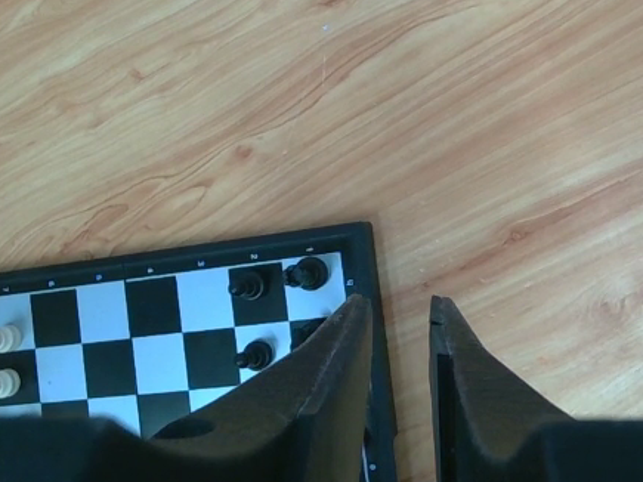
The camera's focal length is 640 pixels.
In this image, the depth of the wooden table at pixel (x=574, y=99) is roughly 304 mm.
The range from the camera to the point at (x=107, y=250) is 401 mm.
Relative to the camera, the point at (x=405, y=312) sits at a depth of 337 mm.
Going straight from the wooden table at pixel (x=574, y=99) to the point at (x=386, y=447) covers 201 mm.
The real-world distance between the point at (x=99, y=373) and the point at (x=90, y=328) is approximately 26 mm.
